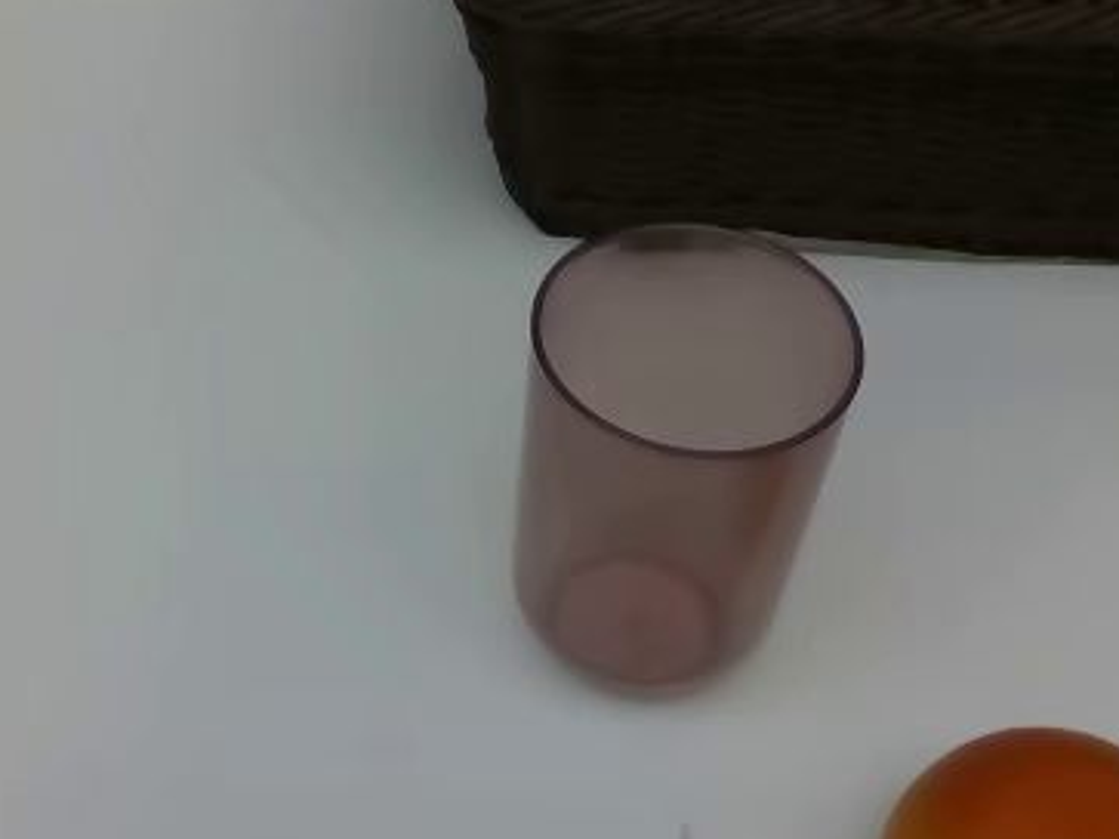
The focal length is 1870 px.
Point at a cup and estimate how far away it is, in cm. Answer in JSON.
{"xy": [692, 347], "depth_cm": 43.5}
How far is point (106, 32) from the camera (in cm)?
61.9
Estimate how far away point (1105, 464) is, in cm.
51.5
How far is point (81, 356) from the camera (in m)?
0.524
